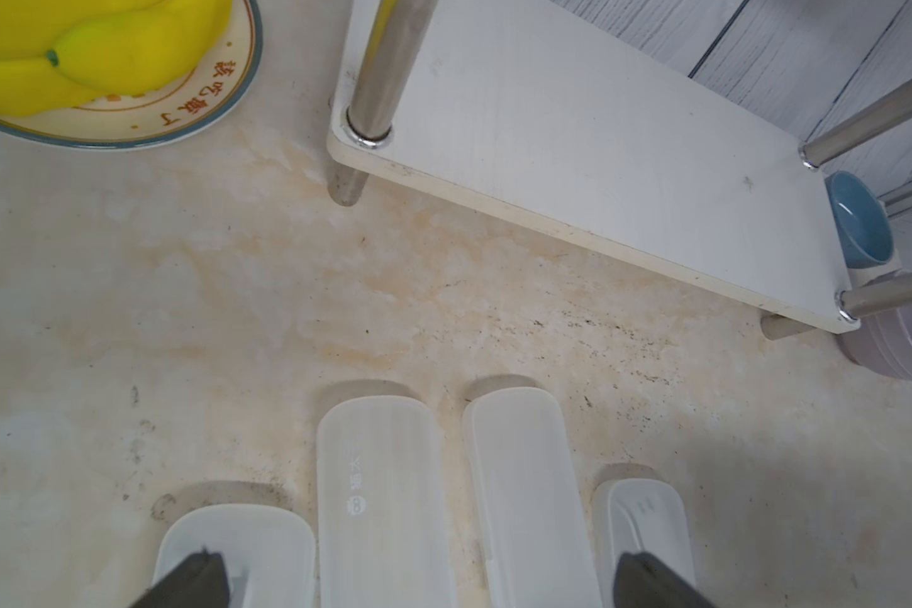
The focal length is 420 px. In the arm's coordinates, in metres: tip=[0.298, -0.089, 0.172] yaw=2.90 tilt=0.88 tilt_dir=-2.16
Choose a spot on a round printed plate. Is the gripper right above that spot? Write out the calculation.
Round printed plate: pixel (185, 103)
Going straight down, the gripper lands at: (300, 520)
Offset right in the picture ≈ -0.091 m
Offset up in the picture ≈ 0.227 m
Picture right, in the arm's axes = (cos(yaw), sin(yaw)) = (cos(2.90), sin(2.90)) = (-0.971, 0.239)
Picture up, in the arm's axes = (-sin(yaw), cos(yaw)) = (-0.239, -0.971)
Move = offset right × picture right + offset up × picture up = -0.091 × (-0.971, 0.239) + 0.227 × (-0.239, -0.971) = (0.034, -0.242) m
Target = tip + move = (0.298, -0.089) + (0.034, -0.242) = (0.332, -0.331) m
Distance to move = √(0.034² + (-0.242)²) = 0.244 m
Lined up (within 0.02 m)? 0.244 ≥ 0.02, so no
